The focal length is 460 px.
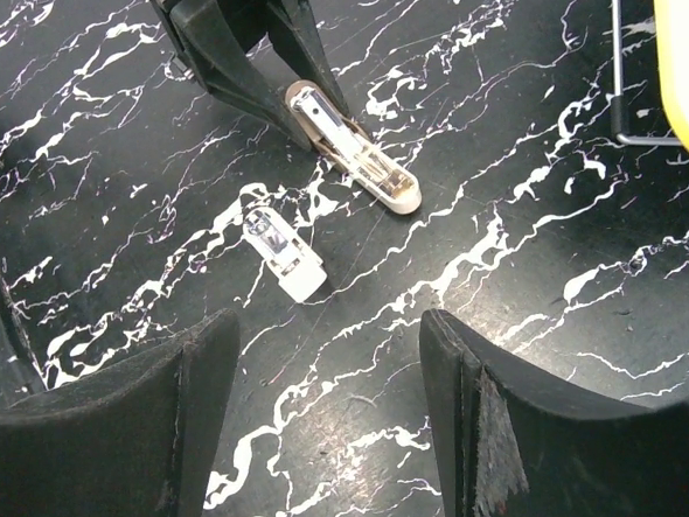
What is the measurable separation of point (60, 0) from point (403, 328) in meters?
0.440

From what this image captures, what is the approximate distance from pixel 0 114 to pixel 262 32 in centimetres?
27.2

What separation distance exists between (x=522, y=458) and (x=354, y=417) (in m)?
0.225

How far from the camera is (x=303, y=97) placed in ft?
0.970

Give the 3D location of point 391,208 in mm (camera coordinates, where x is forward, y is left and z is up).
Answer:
(302, -31, 33)

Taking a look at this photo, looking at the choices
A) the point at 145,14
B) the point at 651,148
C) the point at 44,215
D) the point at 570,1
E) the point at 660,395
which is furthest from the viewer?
the point at 145,14

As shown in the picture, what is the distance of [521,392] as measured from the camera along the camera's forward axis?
0.251 feet

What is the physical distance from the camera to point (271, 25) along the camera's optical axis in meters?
0.294

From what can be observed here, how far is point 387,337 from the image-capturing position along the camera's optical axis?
28.9 cm

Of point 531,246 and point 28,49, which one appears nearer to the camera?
point 531,246

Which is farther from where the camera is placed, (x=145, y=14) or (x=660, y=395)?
(x=145, y=14)

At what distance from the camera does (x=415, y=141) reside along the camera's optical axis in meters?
0.319

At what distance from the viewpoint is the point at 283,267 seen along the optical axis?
289 millimetres

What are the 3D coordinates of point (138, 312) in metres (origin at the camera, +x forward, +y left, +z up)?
(0.333, 0.149, -0.039)

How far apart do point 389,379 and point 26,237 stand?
312 millimetres

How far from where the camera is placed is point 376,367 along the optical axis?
0.286 meters

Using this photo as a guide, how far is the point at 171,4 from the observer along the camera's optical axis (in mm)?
232

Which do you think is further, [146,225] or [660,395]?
[146,225]

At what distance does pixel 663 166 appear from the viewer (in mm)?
279

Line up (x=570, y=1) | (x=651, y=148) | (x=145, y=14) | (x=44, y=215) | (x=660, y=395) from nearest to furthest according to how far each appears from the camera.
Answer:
1. (x=660, y=395)
2. (x=651, y=148)
3. (x=570, y=1)
4. (x=44, y=215)
5. (x=145, y=14)

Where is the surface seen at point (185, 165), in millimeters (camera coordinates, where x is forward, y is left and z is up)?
(356, 122, 72)

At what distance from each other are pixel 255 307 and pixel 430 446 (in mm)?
144

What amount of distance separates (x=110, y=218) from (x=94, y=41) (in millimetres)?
175
